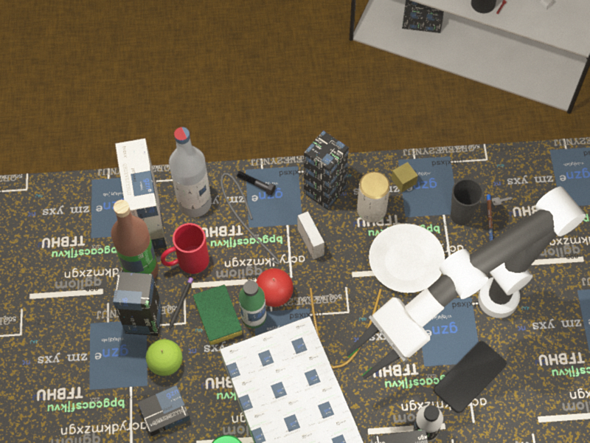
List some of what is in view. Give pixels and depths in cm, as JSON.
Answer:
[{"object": "bottle", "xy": [189, 176], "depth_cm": 236.6}, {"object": "bolt", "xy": [257, 182], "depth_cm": 254.8}]

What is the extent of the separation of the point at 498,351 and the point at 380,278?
292mm

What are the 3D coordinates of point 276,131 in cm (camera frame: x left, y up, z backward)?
(6.0, 28.5, -358.2)

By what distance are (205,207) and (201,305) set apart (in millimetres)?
236

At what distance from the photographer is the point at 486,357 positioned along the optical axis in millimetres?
2371

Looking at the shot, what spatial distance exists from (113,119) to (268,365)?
4.997ft

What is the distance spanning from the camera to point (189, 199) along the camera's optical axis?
245.6 centimetres

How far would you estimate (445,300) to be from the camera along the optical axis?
7.061 feet

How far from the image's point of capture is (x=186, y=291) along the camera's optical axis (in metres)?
2.443

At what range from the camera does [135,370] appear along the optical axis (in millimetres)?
2373

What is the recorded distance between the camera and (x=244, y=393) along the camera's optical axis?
229.0 centimetres

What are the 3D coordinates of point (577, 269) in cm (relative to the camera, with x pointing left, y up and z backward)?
(-61.7, -10.4, -246.9)

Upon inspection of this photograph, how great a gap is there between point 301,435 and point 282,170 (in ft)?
2.096

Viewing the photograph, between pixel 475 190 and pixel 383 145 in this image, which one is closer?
pixel 475 190

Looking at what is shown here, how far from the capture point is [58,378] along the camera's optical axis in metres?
2.367

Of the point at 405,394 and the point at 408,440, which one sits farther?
the point at 405,394

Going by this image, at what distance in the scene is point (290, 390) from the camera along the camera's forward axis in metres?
2.292

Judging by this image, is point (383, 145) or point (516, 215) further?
point (383, 145)
